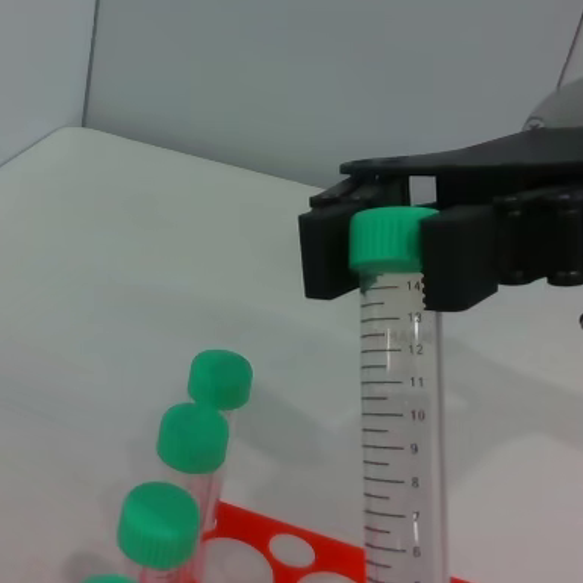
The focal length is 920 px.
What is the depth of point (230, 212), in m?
0.720
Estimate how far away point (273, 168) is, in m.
0.821
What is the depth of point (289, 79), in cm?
78.6
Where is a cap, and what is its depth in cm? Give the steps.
Location: (158, 518)
Edge pixels: (120, 518), (197, 533)
Apparent size = √((197 − 120)² + (533 − 518)²) = 78 px
True size ≈ 2.0 cm
Depth = focal length × true size / apparent size = 920 × 2.0 / 78 = 23.6 cm
